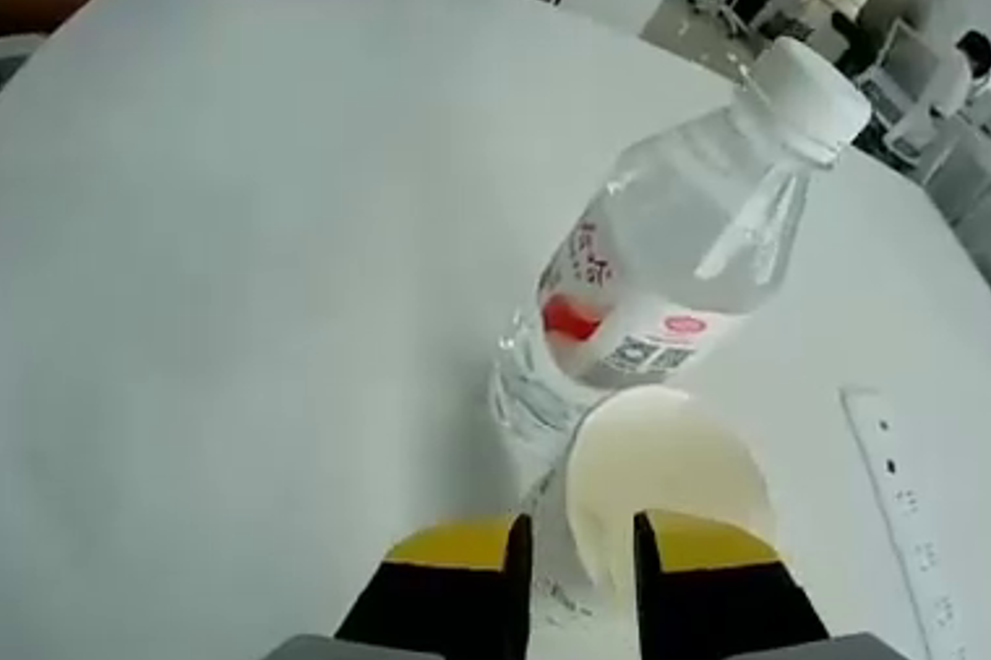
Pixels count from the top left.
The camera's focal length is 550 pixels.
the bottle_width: 2.5 in
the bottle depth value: 6.5 in
